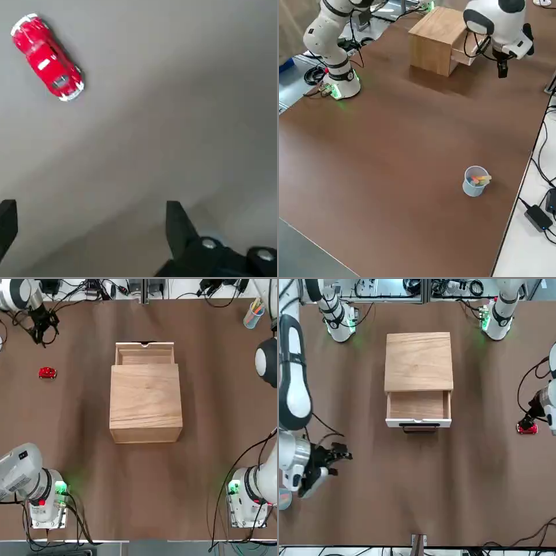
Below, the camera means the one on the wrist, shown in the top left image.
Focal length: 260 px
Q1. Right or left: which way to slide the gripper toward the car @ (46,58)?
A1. Left

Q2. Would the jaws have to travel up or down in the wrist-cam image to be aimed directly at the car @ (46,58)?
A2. Up

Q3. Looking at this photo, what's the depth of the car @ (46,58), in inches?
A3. Approx. 12.2 inches

